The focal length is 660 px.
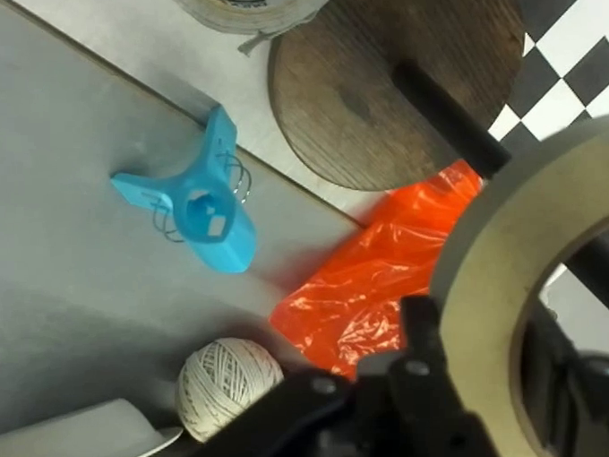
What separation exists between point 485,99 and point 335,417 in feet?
1.249

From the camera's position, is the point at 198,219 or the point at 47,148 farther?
the point at 47,148

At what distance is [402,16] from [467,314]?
0.953ft

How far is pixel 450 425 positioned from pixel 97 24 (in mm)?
327

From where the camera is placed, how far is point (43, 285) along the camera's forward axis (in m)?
0.443

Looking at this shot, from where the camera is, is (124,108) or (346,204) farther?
(346,204)

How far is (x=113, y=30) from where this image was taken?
36.7 centimetres

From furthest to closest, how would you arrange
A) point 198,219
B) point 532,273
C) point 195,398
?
point 195,398, point 198,219, point 532,273

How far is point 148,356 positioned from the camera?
1.668 ft

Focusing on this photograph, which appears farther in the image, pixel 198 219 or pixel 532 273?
pixel 198 219

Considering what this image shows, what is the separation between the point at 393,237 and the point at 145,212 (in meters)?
0.184

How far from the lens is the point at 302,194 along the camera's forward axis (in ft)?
1.523

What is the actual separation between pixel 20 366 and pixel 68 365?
1.25 inches

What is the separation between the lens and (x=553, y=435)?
0.431 feet

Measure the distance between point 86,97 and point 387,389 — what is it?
1.012ft

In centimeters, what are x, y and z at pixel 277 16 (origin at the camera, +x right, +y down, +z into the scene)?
(-1.3, -10.7, 33.7)

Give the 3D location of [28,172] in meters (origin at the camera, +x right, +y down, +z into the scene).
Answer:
(-0.160, -0.032, 0.395)

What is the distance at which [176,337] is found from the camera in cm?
50.6

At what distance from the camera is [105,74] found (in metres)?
0.373

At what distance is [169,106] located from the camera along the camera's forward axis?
404mm

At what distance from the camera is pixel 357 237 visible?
498 mm

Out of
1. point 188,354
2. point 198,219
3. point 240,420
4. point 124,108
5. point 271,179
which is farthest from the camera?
point 188,354

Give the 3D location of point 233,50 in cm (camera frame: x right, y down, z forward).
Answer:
(-4.1, -10.4, 39.4)
